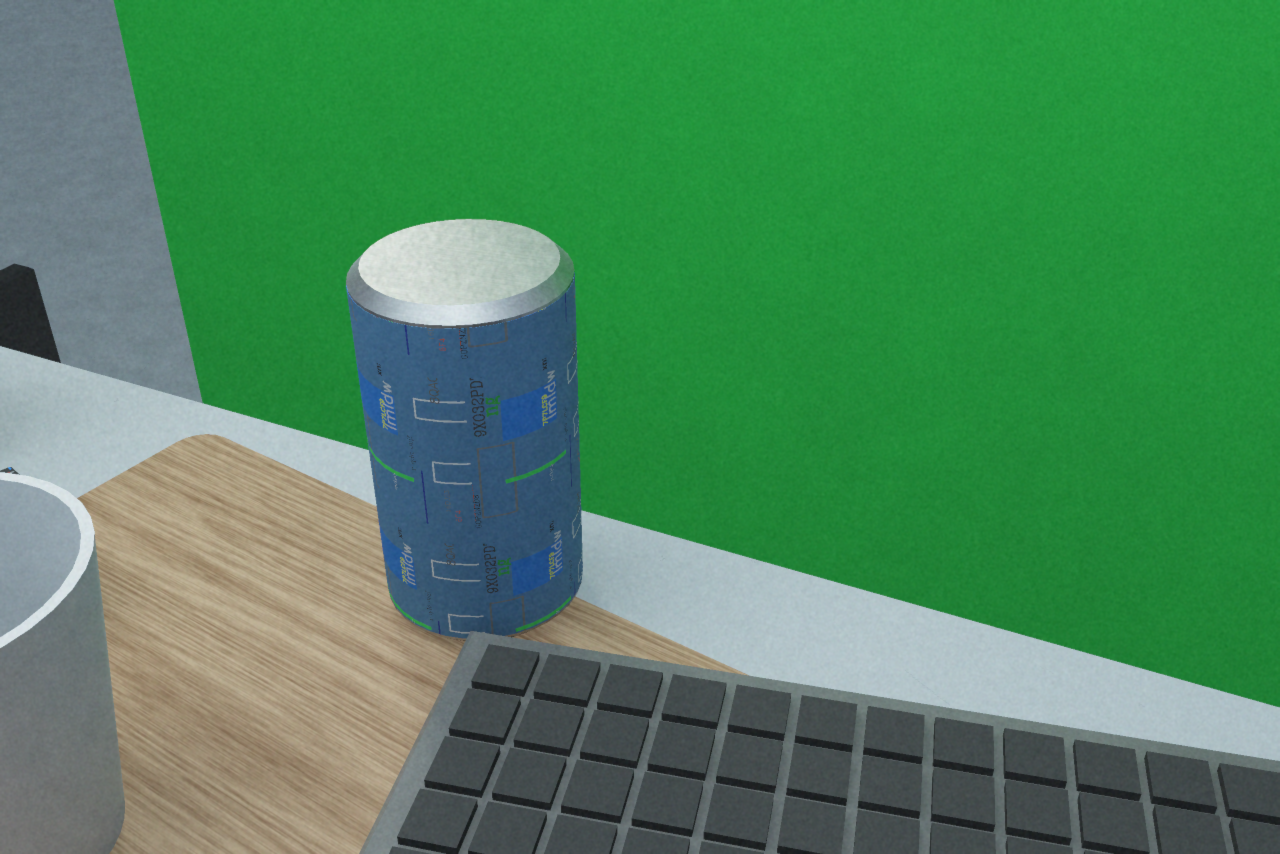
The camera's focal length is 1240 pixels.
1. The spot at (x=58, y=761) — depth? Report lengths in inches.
11.7 inches
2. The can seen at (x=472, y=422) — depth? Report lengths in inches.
13.8 inches
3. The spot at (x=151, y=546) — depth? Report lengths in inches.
17.4 inches
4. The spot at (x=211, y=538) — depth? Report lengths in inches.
17.6 inches
